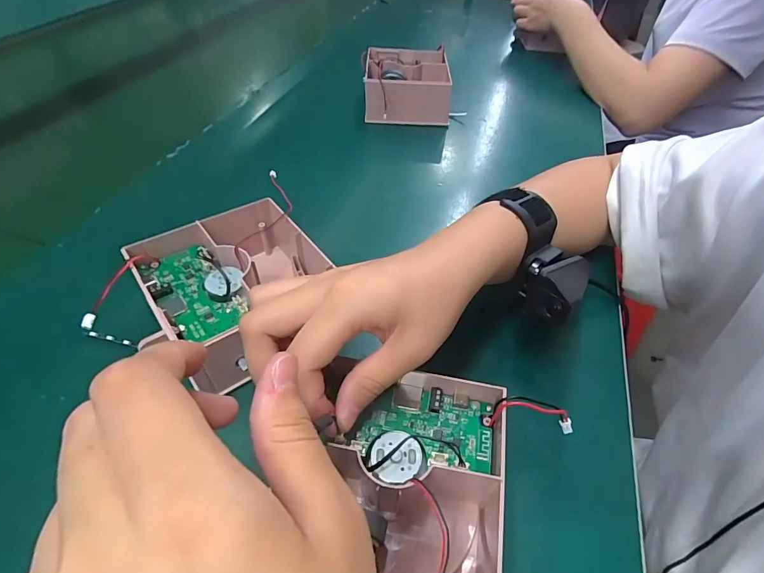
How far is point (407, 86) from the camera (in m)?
0.485
